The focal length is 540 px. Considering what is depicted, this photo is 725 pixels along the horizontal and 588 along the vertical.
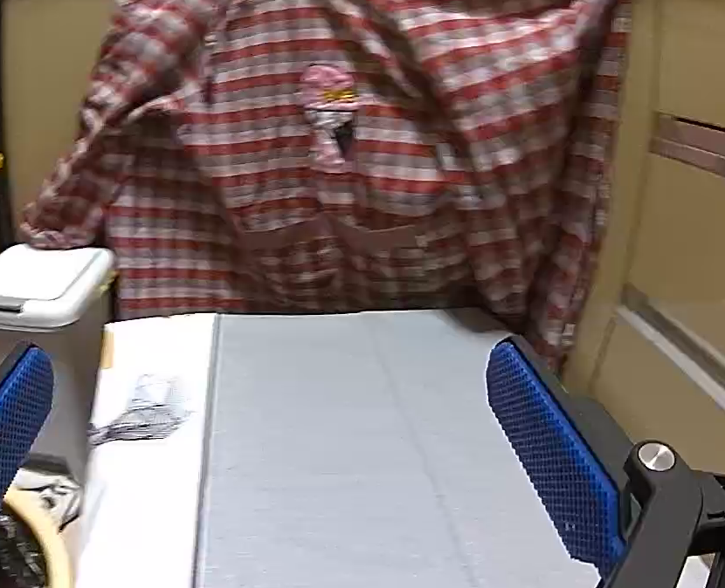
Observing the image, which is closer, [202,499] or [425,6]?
[202,499]

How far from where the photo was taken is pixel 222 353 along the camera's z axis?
612 millimetres

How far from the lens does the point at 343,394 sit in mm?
565

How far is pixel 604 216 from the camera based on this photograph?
560 millimetres

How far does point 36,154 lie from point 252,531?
0.681 m

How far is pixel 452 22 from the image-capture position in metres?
0.575

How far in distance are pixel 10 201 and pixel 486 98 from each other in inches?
29.27

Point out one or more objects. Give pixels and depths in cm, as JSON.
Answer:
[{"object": "grey table", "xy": [355, 501], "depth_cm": 42.5}, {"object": "white side panel", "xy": [137, 501], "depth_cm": 38.1}]

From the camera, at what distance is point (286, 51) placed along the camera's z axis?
28.18 inches

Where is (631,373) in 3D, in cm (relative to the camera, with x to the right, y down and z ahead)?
(28.4, 9.3, 51.5)

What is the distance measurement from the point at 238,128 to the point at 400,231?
0.927 feet

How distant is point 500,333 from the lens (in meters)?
0.715

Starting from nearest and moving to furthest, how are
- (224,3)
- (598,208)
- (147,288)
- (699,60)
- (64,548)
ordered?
(64,548)
(699,60)
(598,208)
(224,3)
(147,288)

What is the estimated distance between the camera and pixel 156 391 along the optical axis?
51.5 cm

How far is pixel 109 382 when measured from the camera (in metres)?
0.541

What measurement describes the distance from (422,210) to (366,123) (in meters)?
0.141

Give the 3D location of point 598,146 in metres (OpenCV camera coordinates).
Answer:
(0.272, -0.153, 0.551)

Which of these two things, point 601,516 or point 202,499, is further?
point 202,499
